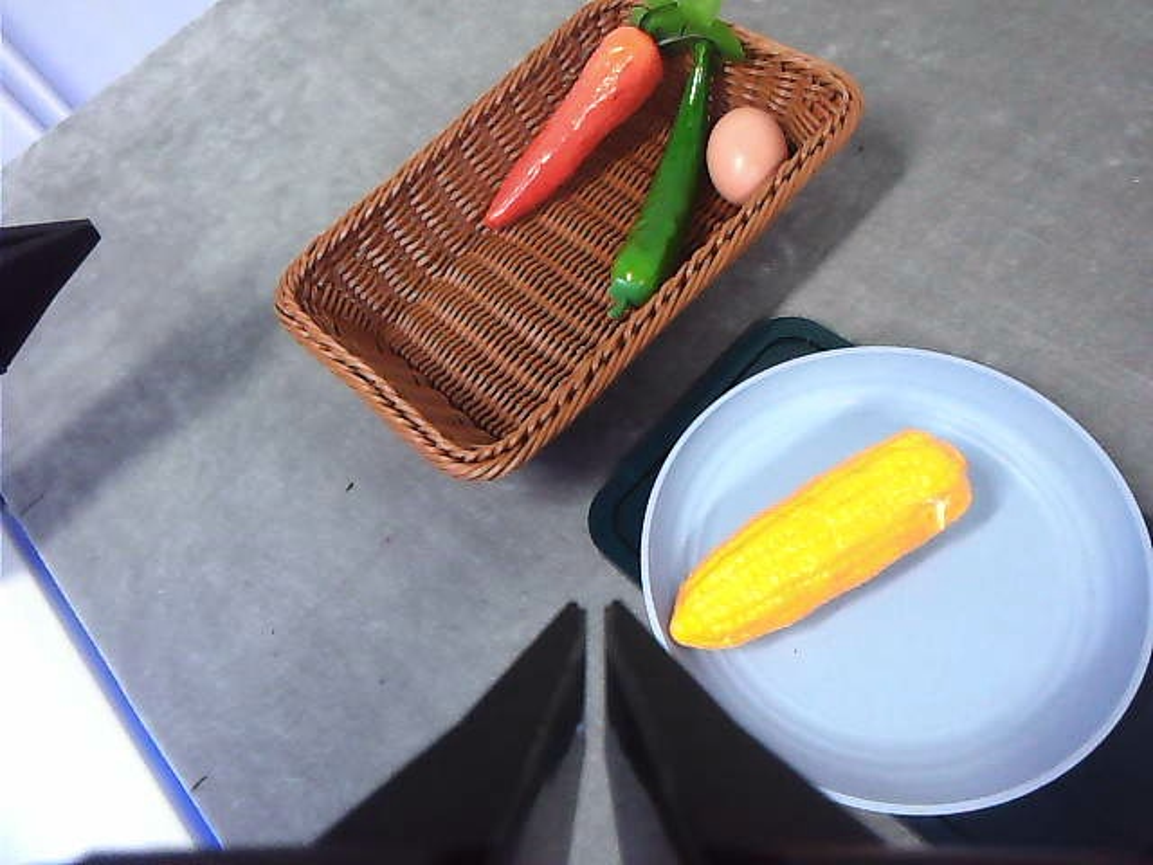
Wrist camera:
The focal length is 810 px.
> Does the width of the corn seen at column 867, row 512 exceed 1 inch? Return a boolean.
true
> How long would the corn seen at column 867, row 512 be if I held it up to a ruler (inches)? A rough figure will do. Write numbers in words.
five inches
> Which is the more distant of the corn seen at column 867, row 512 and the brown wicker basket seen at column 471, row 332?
the brown wicker basket
